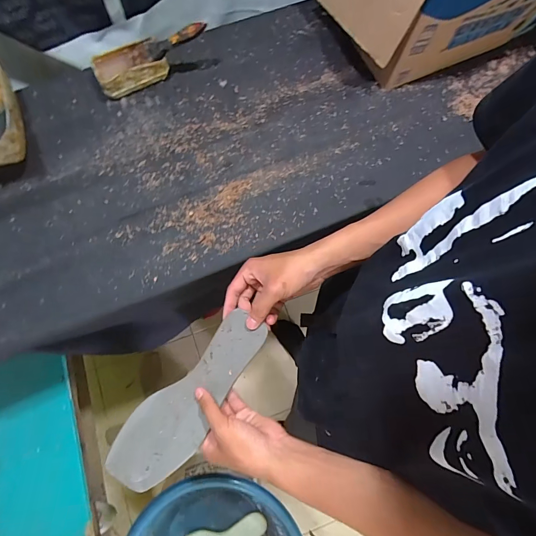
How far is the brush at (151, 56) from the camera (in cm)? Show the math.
Edges: (92, 70), (206, 26)
Real span across the view ~ 22.0 cm
Span in pixels = sqrt((206 - 92)**2 + (70 - 26)**2) = 122 px
Focal length ~ 330 px
Depth = focal length * real span / span in pixels = 330 * 22.0 / 122 = 59.5 cm
